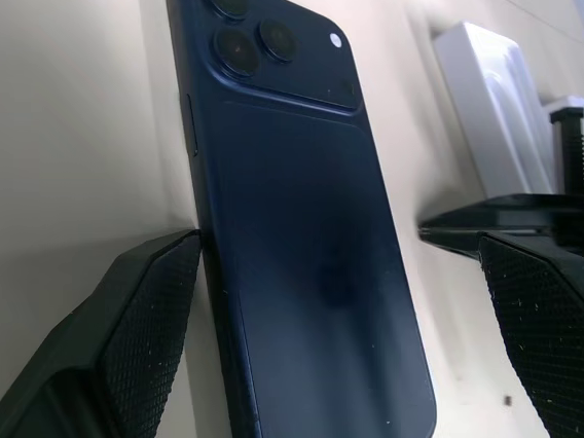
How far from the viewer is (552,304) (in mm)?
70

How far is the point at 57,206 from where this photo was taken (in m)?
0.09

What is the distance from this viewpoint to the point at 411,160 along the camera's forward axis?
183mm

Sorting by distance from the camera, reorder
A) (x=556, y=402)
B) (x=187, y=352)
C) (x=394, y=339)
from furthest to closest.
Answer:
(x=394, y=339) > (x=187, y=352) > (x=556, y=402)

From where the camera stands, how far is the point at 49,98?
0.301 feet

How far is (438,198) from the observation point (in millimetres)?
191

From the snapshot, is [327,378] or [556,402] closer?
[556,402]

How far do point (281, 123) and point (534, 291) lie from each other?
0.08 metres

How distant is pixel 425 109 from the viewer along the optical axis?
204 millimetres

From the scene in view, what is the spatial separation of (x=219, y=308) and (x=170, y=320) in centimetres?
1.9

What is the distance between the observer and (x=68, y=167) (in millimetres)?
91

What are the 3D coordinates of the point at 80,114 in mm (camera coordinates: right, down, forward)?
(-50, -25, 95)

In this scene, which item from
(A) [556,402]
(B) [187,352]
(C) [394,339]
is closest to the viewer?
(A) [556,402]

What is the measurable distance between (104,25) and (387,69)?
0.13 meters

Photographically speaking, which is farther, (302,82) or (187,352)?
(302,82)

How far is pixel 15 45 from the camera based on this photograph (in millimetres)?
90

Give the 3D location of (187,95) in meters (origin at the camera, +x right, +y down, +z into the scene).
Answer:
(-0.028, -0.034, 0.110)

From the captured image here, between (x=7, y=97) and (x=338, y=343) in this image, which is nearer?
(x=7, y=97)

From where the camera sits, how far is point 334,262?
0.12 meters

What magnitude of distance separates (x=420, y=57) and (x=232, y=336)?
7.31 inches

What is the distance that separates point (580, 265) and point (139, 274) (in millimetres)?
78

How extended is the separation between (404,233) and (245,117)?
8.7cm

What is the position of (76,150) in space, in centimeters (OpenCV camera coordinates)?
(-4.9, -1.6, 9.2)
